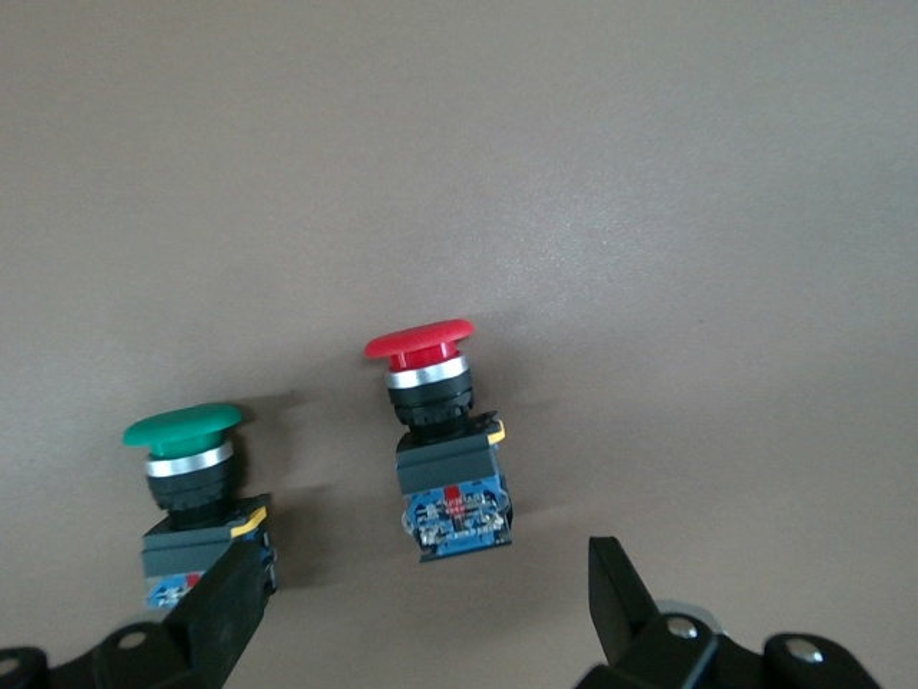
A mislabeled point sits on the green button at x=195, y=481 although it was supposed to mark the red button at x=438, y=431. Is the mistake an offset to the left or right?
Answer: left
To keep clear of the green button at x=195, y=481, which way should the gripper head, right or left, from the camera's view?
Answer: right
